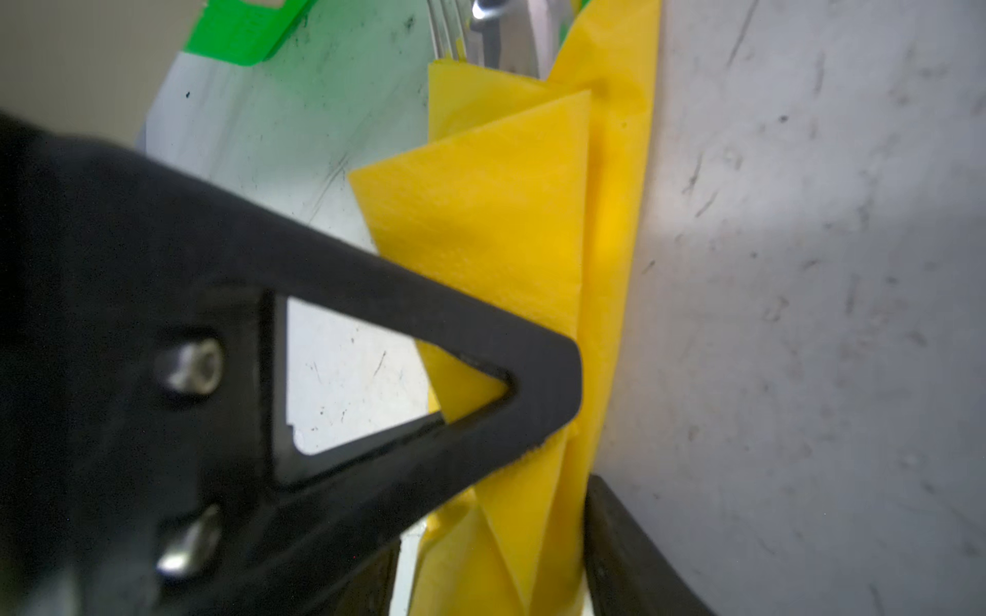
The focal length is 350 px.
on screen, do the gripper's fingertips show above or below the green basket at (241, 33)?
Below
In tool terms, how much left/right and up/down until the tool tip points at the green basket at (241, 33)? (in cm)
Left: 13.1 cm, up: 12.4 cm
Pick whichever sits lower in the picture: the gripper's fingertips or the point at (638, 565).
The point at (638, 565)
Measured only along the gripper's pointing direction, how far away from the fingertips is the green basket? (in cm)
16.9 cm
